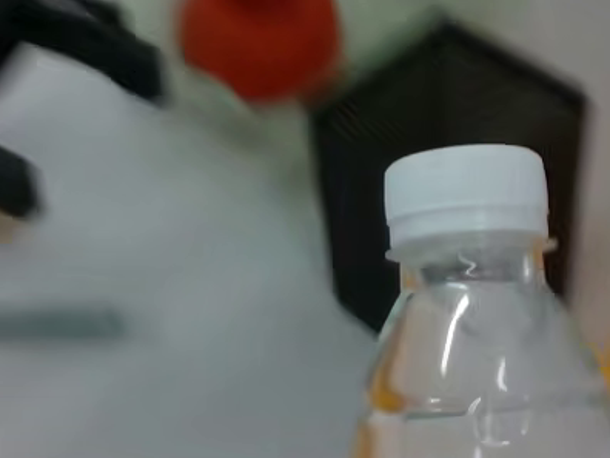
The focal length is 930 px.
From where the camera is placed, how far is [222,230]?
0.450 m

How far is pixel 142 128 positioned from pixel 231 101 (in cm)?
5.3

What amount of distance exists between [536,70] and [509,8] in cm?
21.9

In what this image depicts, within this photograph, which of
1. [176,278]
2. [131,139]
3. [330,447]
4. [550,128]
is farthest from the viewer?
[131,139]

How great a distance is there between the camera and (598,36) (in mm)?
515

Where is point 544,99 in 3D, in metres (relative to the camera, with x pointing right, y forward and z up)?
(0.082, 0.324, 0.045)

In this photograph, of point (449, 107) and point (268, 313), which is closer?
point (449, 107)

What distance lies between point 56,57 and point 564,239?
0.323m

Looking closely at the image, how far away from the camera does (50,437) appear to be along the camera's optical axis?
0.386 m

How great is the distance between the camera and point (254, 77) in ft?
1.559

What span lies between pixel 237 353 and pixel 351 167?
11.7cm

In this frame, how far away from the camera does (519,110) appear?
1.067 ft

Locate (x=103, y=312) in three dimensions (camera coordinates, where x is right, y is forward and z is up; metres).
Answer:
(-0.092, 0.425, -0.038)

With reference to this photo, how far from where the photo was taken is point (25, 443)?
0.385m

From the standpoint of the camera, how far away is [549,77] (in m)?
0.328

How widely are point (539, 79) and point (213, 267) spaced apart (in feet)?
0.586

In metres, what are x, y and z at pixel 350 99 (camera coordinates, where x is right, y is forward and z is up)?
(0.016, 0.334, 0.047)

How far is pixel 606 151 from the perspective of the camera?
46.1 cm

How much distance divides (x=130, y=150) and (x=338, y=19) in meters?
0.132

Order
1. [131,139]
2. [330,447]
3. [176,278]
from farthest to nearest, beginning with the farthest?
[131,139] > [176,278] > [330,447]

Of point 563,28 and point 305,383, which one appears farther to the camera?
point 563,28

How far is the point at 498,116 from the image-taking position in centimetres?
32.6

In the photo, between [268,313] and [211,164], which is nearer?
[268,313]
